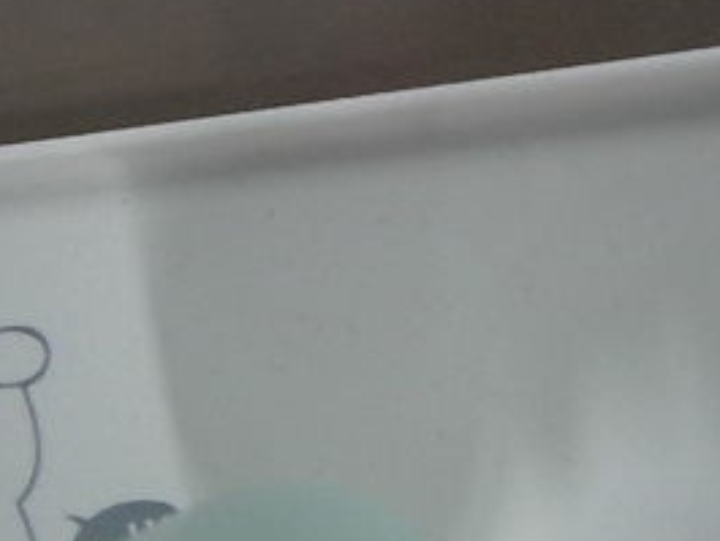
<question>What's the z-distance of the point at (332,156) from the camera?</question>
<answer>23 cm</answer>
<question>Give me the range from the camera to the point at (226,213).</question>
<answer>24 cm</answer>
<question>Give me the range from the camera to the point at (555,411).</question>
<answer>22 cm</answer>
